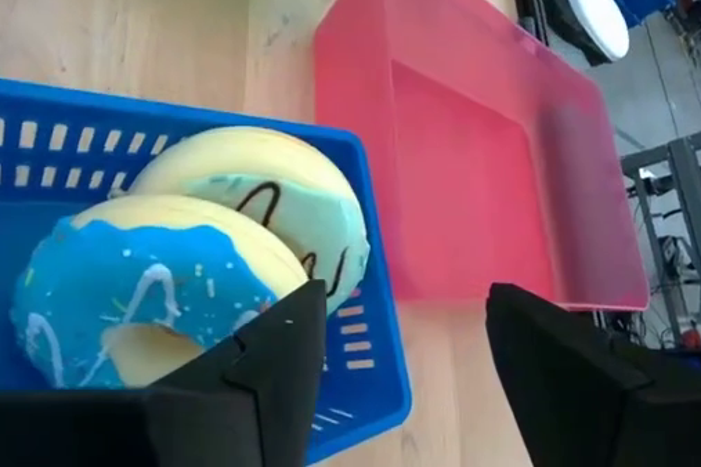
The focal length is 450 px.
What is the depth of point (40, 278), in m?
0.12
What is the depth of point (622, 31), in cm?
175.7
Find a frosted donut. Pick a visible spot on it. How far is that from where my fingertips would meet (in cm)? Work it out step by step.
Where the fingertips would meet: pixel (405, 297), depth: about 10.9 cm
Frosted donut: pixel (155, 271), depth: about 11.5 cm
Ahead = object depth - fingertip depth = 11.5 - 10.9 = 0.6 cm
Right of the fingertips: about -6.4 cm
Down from the fingertips: about -0.5 cm
Straight-line distance = sqrt(ahead^2 + right^2 + down^2) = sqrt(0.6^2 + (-6.4)^2 + (-0.5)^2) = 6.4 cm
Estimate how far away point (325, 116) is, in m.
0.24
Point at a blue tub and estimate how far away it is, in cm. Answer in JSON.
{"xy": [20, 162], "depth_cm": 13.4}
